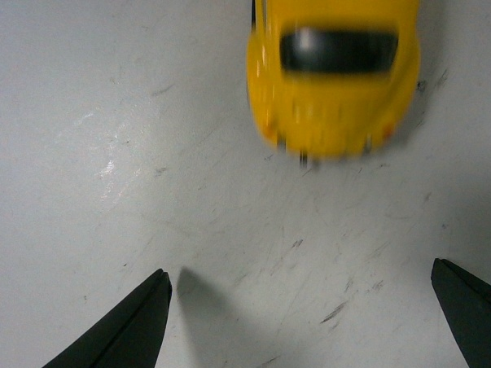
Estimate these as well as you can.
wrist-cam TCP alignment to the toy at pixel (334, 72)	Right: 9 millimeters; up: 58 millimeters
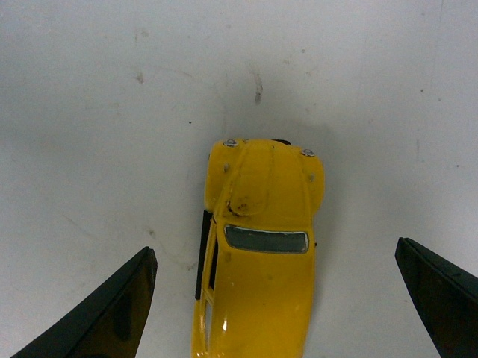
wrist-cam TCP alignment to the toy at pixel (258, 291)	Left: 2 millimeters; down: 8 millimeters
